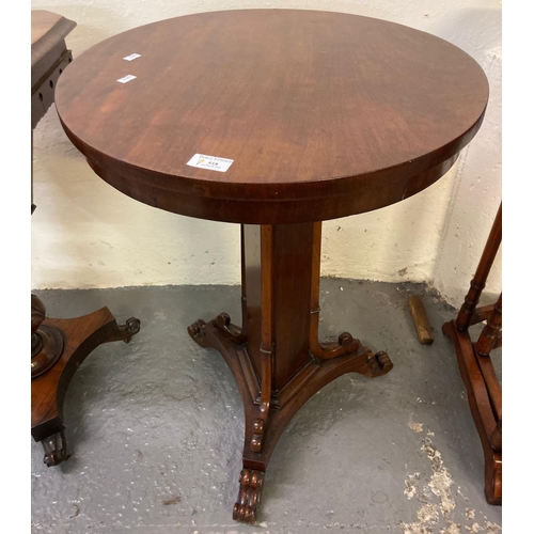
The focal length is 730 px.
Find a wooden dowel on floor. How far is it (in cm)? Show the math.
Pixel: (420, 320)
Opposite edges: (413, 295), (428, 344)
Size in the image = √((428 - 413)² + (344 - 295)²) = 51 px
Physical size ≈ 12.5 cm
Depth = focal length × physical size / size in the image = 730 × 12.5 / 51 = 178.9 cm
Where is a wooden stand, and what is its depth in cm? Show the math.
Pixel: (484, 364)
Opposite edges: (490, 503), (501, 204)
Size in the image = √((501 - 490)² + (503 - 204)²) = 299 px
Physical size ≈ 63.7 cm
Depth = focal length × physical size / size in the image = 730 × 63.7 / 299 = 155.5 cm
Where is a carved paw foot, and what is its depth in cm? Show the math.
Pixel: (249, 496)
Opposite edges: (244, 521), (253, 470)
Size in the image = √((253 - 244)² + (521 - 470)²) = 52 px
Physical size ≈ 10.0 cm
Depth = focal length × physical size / size in the image = 730 × 10.0 / 52 = 140.4 cm
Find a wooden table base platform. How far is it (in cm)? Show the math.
Pixel: (280, 345)
Opposite edges: (252, 522), (291, 225)
Size in the image = √((291 - 252)² + (522 - 225)²) = 300 px
Physical size ≈ 60.8 cm
Depth = focal length × physical size / size in the image = 730 × 60.8 / 300 = 147.9 cm
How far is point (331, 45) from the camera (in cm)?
130.3
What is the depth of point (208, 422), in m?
1.57
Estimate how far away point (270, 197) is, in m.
1.00
